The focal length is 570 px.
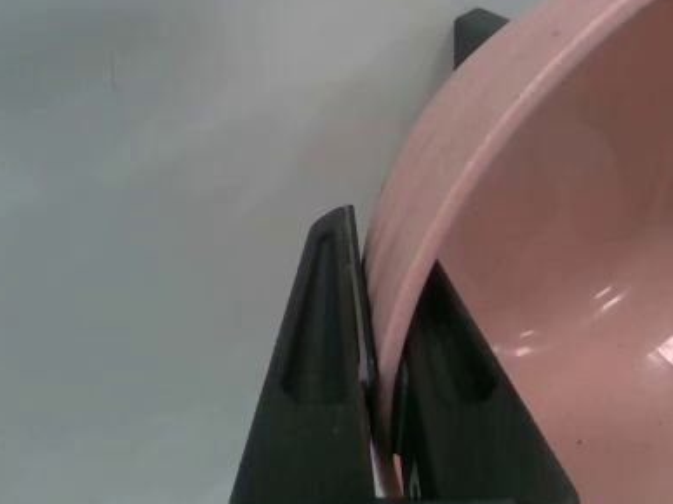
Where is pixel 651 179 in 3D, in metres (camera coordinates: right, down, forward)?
(0.078, -0.018, 0.144)

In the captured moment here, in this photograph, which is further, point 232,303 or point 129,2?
point 232,303

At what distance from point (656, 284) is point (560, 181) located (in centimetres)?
4.2

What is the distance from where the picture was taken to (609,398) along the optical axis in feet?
0.508

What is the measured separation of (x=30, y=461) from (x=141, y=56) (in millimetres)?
114

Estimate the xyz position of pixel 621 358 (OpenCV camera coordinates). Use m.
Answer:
(0.077, 0.029, 0.157)

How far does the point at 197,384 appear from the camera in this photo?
17.8 cm

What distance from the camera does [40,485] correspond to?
0.524 ft

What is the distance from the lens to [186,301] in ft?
0.508

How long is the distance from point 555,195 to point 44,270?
0.122 m

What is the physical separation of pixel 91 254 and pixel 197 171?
0.031 metres

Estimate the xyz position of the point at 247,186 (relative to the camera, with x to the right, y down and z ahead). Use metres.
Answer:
(-0.023, -0.017, 0.145)

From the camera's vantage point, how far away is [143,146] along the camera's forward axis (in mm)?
121

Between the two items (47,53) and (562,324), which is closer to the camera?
(47,53)

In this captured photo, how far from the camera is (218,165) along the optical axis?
0.446 feet

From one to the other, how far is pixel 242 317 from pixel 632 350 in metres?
0.110

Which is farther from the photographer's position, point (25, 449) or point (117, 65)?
point (25, 449)

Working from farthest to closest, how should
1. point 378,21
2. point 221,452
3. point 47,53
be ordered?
1. point 221,452
2. point 378,21
3. point 47,53

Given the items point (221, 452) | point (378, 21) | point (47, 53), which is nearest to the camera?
point (47, 53)

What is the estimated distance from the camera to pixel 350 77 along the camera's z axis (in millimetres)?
146

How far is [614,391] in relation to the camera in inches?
6.11

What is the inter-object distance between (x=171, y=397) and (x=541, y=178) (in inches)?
4.84

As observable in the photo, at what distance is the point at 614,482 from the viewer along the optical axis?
14.6 centimetres
